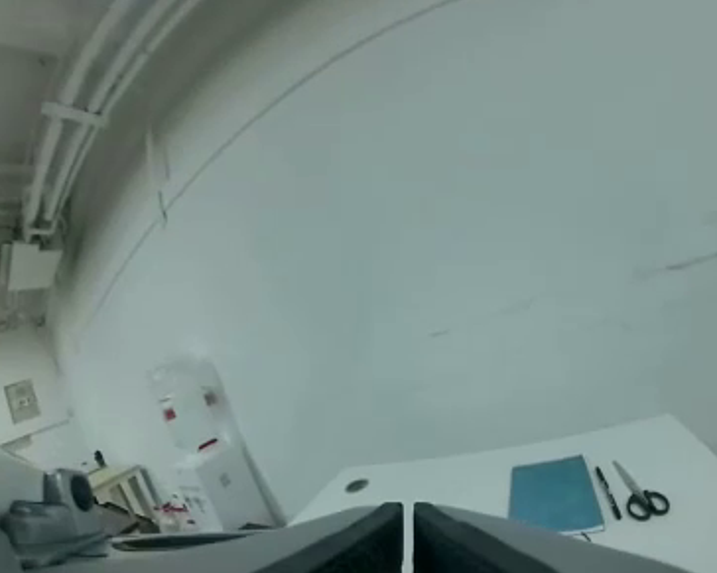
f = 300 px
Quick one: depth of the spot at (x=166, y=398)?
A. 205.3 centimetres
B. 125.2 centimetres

B

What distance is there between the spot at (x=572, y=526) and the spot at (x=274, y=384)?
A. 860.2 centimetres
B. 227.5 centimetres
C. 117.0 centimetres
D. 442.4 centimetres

C

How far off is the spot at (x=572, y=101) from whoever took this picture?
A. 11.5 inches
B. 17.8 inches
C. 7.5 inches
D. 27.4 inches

D

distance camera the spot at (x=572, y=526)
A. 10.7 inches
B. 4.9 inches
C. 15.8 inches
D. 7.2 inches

A

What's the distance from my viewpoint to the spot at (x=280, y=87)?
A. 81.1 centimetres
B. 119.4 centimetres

B

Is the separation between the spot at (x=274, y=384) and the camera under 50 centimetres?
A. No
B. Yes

A

